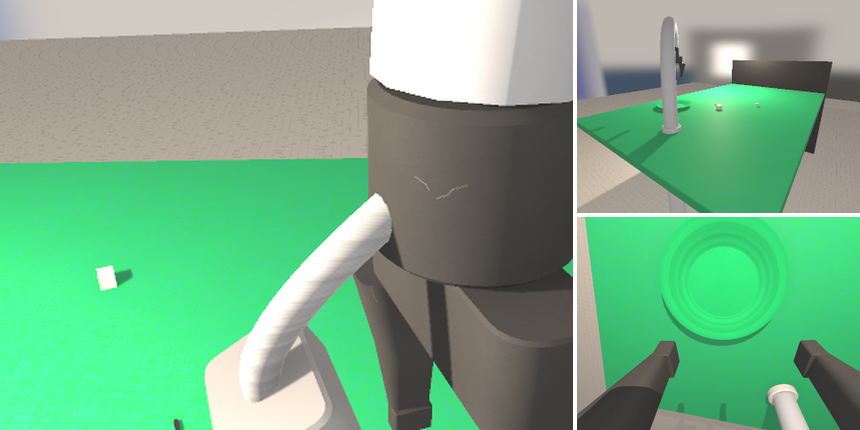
- the plate seen at (724, 275) range from camera: 27.1 centimeters
- pixel (646, 324) range from camera: 33.6 centimeters
- pixel (835, 329) range from camera: 33.0 centimeters
- pixel (581, 263) range from camera: 93.5 centimeters
- pixel (786, 350) range from camera: 36.6 centimeters
- pixel (617, 229) range from camera: 24.1 centimeters
